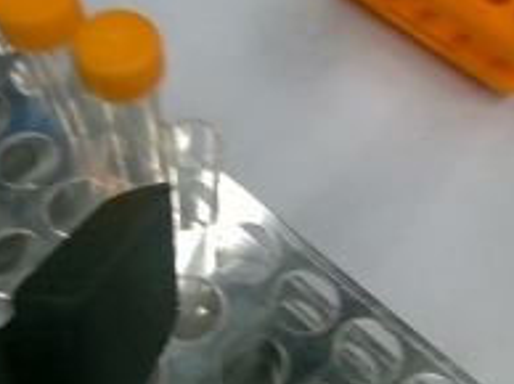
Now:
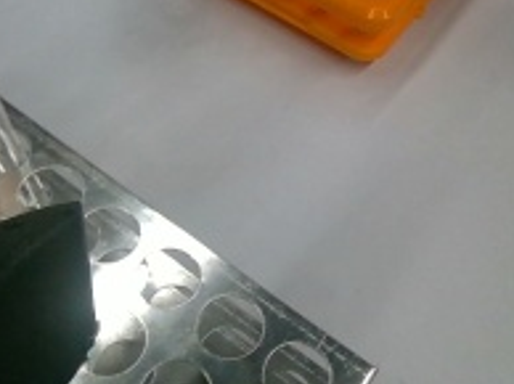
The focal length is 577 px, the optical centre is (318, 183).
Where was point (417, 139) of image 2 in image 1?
out of view
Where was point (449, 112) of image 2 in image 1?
out of view
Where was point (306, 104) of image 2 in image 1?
[445, 135]
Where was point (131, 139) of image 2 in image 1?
[272, 163]
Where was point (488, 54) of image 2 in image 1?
out of view
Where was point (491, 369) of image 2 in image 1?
out of view
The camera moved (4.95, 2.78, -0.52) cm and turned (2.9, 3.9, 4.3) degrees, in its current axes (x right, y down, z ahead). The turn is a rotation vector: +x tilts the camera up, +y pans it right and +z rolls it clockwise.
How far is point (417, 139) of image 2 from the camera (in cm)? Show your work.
Match in image 1: out of view, so can't triangulate
Depth by eye ≈ 30.3 cm
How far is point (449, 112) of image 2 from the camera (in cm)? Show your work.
Match in image 1: out of view, so can't triangulate
Depth by eye ≈ 31.5 cm
